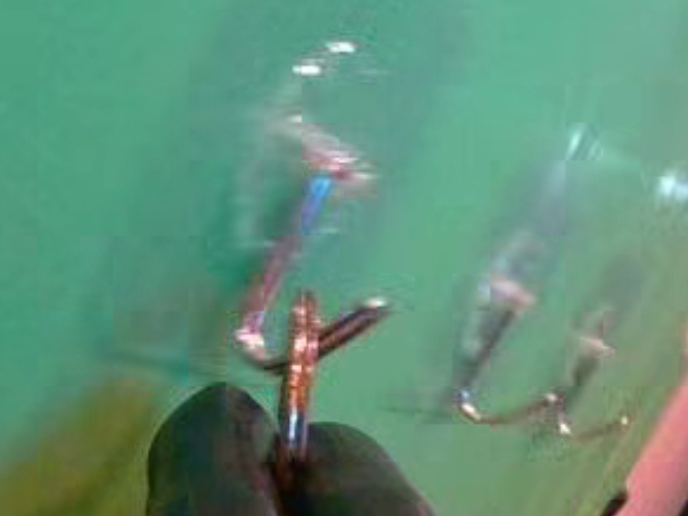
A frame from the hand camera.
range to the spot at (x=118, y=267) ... 3 inches
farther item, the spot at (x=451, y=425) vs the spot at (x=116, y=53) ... the spot at (x=451, y=425)
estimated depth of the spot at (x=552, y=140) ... 6 inches
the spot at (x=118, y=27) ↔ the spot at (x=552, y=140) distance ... 4 inches
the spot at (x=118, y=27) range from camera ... 3 inches
